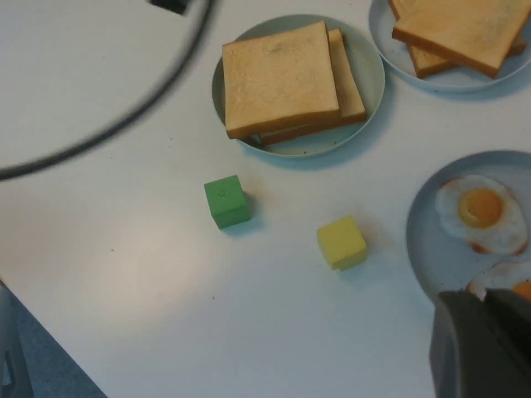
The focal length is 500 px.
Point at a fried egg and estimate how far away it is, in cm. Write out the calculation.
Location: (478, 209)
Endpoints: (438, 215), (522, 215)
Apparent size = 522 - 438 = 84 px
True size ≈ 7.5 cm
Depth = focal length * true size / apparent size = 500 * 7.5 / 84 = 44.6 cm
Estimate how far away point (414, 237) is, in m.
0.467
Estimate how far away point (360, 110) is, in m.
0.508
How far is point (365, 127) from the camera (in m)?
0.527
